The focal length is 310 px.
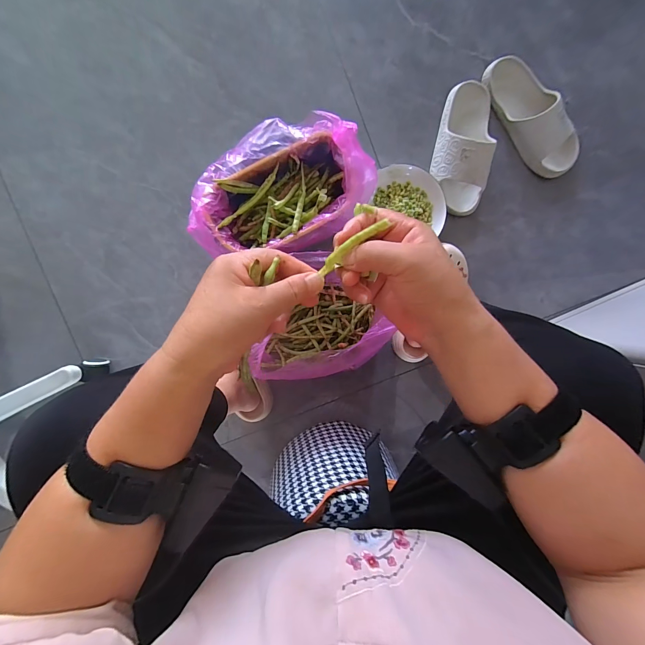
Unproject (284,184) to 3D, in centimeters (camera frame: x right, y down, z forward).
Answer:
(-6.7, -24.4, 55.0)

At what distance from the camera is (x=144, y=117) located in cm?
65.3

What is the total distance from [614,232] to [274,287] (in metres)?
0.859

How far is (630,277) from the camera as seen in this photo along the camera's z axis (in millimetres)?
727

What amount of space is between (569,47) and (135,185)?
3.240 feet

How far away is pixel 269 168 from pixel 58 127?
500 mm

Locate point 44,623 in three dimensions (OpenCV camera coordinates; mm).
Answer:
(-166, 180, 187)

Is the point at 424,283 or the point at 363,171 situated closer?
the point at 424,283

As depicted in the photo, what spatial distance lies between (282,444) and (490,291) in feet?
1.898

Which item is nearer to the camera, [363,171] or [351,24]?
[363,171]

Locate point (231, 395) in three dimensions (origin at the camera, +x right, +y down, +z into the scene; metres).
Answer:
(-0.162, 0.129, 0.554)

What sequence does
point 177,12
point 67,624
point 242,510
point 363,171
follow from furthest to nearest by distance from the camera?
point 177,12 → point 363,171 → point 242,510 → point 67,624

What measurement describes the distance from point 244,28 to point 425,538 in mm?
906

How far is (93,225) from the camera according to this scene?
26.38 inches

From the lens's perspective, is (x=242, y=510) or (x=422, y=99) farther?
(x=422, y=99)

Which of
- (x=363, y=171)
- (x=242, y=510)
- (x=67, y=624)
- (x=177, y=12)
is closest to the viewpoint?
(x=67, y=624)

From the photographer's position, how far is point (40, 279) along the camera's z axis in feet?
2.201

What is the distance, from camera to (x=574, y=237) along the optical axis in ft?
2.276

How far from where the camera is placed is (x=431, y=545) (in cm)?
23.8

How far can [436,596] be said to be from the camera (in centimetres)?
20.3

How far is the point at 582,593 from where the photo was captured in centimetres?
21.0

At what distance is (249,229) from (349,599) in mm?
514

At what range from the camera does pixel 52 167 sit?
65.6 centimetres
